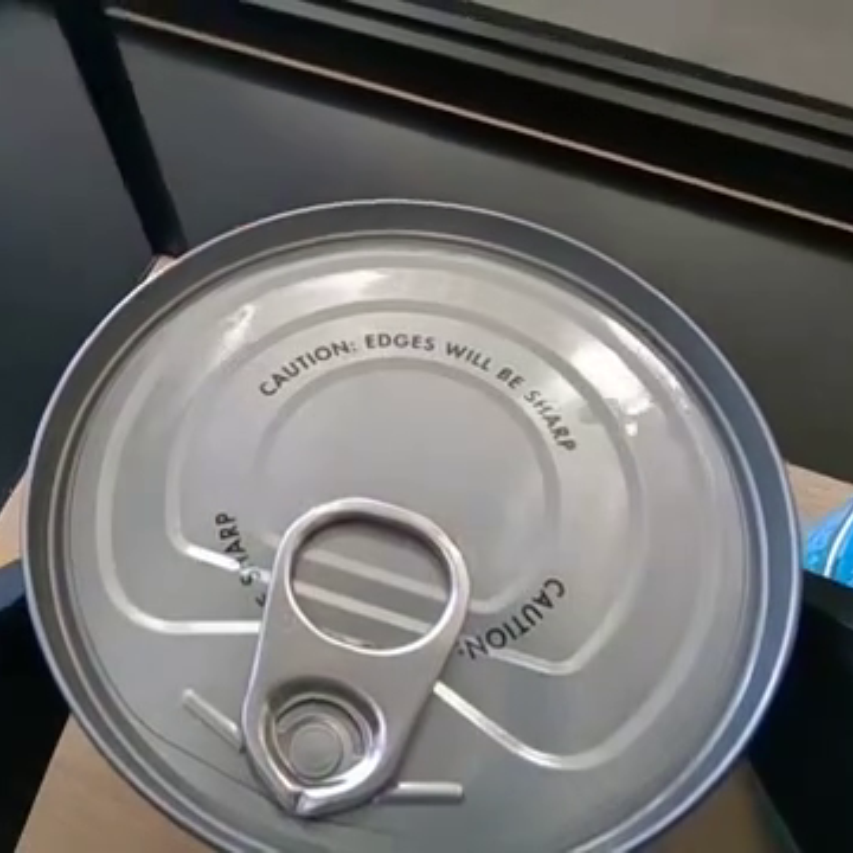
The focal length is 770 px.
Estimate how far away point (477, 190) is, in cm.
24.6
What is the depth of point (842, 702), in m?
0.08
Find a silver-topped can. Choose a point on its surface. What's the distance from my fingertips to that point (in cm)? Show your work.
Where the fingertips would meet: at (392, 567), depth ≈ 11.0 cm
Silver-topped can: at (387, 593), depth ≈ 7.8 cm
Forward = object depth − fingertip depth = 7.8 − 11.0 = -3.2 cm
Right of the fingertips ≈ -0.3 cm
Down from the fingertips ≈ -0.3 cm
Distance = √(forward² + right² + down²) = √((-3.2)² + (-0.3)² + (-0.3)²) = 3.2 cm
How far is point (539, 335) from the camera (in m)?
0.09
